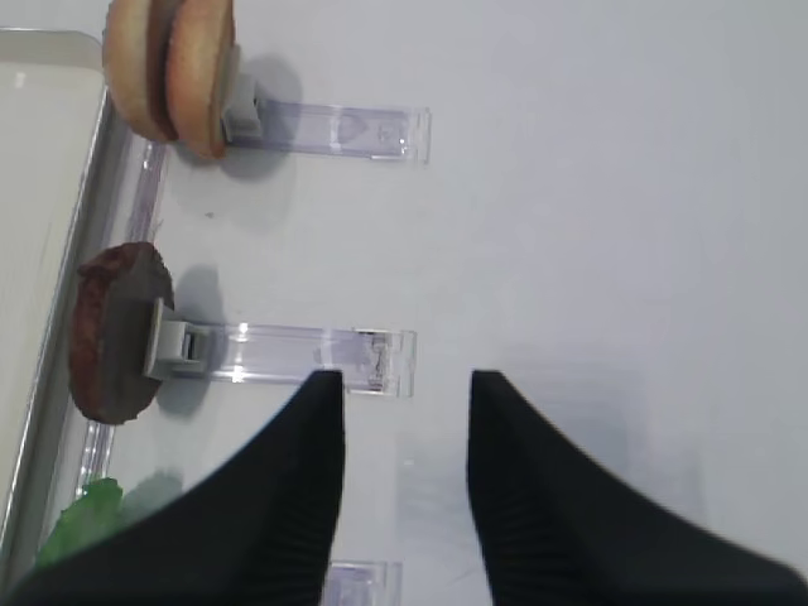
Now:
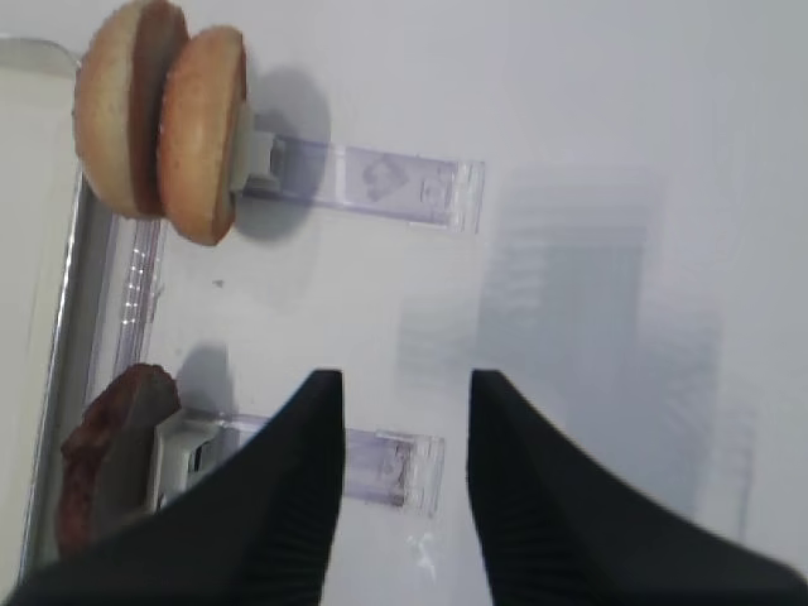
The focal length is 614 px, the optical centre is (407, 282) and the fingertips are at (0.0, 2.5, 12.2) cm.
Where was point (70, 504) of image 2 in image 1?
[84, 308]
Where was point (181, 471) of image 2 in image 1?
[176, 345]
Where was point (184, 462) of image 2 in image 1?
[180, 339]
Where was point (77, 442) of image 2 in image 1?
[92, 264]
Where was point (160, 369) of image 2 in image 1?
[160, 257]
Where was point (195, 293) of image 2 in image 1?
[189, 224]
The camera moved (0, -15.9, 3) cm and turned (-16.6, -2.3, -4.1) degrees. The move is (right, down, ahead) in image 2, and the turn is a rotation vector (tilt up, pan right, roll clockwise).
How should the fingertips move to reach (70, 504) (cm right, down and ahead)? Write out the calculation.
Same point in image 1: (84, 308)
Lens distortion: small
Without the rotation = (84, 308) rotated by (16.6, 2.3, 4.1) degrees = (110, 105)
Disparity in y = 105 - 504 = -399 px
Pixels from centre = 105 - 282 = -177 px
Depth = (focal length × move down - pixels from centre × move ahead) / disparity = (614 × (-15.9) - (-177) × 3) / (-399) = (-9762.6 - (-531)) / (-399) = -9231.6 / (-399) = 23.1 cm
Right of the camera ≈ -12.5 cm
Down from the camera ≈ 8.2 cm
Offset = (right, down, depth) - fingertips = (-12.5, 8.2, 23.1) - (0.0, 2.5, 12.2) = (-12.5, 5.7, 10.9) cm
Between the fingers? no
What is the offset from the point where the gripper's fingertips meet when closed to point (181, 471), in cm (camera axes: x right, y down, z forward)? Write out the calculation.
Same point in image 1: (176, 345)
Lens distortion: small
Without the rotation = (176, 345) rotated by (16.6, 2.3, 4.1) degrees = (203, 150)
Disparity in y = 150 - 471 = -321 px
Pixels from centre = 150 - 282 = -132 px
Depth = (focal length × move down - pixels from centre × move ahead) / disparity = (614 × (-15.9) - (-132) × 3) / (-321) = (-9762.6 - (-396)) / (-321) = -9366.6 / (-321) = 29.2 cm
Right of the camera = (x - centre x) × depth / focal length = (181 - 407) × 29.2 / 614 = -10.7 cm
Down from the camera = (y - centre y) × depth / focal length = (471 - 282) × 29.2 / 614 = 9.0 cm
Offset = (right, down, depth) - fingertips = (-10.7, 9.0, 29.2) - (0.0, 2.5, 12.2) = (-10.7, 6.5, 17.0) cm
Between the fingers? no
